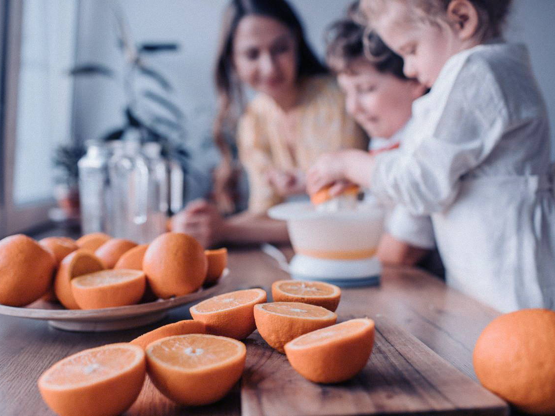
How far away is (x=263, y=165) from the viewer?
2180 millimetres

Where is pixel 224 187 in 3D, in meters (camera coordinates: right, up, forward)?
(-0.32, 0.13, 2.94)

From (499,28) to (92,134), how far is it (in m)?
2.94

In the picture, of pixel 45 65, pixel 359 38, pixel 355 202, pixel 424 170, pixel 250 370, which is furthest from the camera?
pixel 45 65

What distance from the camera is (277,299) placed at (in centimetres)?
60

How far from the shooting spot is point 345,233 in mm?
989

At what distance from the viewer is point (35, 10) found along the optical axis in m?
2.39

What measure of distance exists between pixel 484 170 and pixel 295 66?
1.27 meters

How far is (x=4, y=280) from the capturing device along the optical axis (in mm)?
610

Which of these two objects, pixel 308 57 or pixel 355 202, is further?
pixel 308 57

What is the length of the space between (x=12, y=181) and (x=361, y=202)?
1.20 metres

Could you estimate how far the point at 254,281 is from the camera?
1007mm

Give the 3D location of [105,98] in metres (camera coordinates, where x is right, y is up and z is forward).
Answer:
(-1.21, 0.77, 3.39)

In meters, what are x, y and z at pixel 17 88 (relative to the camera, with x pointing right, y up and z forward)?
(-0.91, 0.42, 1.69)

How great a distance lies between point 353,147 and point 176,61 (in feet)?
6.35

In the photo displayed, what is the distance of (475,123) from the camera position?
34.1 inches

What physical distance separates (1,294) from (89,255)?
0.11 m

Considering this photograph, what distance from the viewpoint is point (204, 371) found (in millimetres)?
401

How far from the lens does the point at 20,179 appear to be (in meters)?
2.11

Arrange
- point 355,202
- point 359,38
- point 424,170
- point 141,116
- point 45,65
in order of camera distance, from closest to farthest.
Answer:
point 424,170
point 355,202
point 359,38
point 45,65
point 141,116

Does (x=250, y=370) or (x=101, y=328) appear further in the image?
(x=101, y=328)

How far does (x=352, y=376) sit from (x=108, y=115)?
3309 mm
